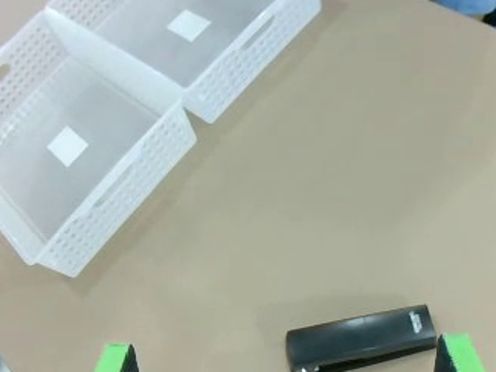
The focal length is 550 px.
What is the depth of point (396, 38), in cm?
57.4
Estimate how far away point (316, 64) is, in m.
0.582
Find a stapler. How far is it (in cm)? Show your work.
Location: (362, 343)
Edges: (287, 358), (432, 324)
Size in the image = sqrt((432 - 287)^2 + (358 - 324)^2) = 149 px
Real size: about 11.3 cm
Distance = focal length * real size / size in the image = 550 * 11.3 / 149 = 41.7 cm
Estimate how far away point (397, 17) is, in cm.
58.7
